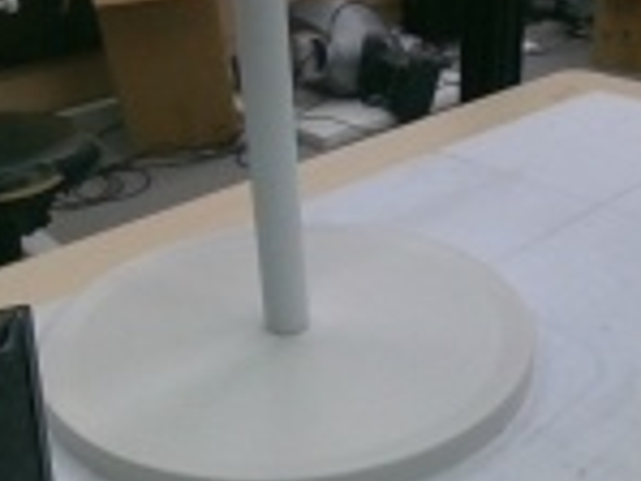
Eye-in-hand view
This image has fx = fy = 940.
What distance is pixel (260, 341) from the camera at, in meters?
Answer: 0.396 meters
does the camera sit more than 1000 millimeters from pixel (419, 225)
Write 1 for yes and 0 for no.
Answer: 0
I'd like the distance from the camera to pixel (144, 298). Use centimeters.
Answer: 43.5 centimeters
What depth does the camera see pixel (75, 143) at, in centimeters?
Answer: 127.3 centimeters
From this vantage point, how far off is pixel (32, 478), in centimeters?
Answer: 8.6 centimeters
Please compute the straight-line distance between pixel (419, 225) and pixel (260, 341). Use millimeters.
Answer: 157 millimeters
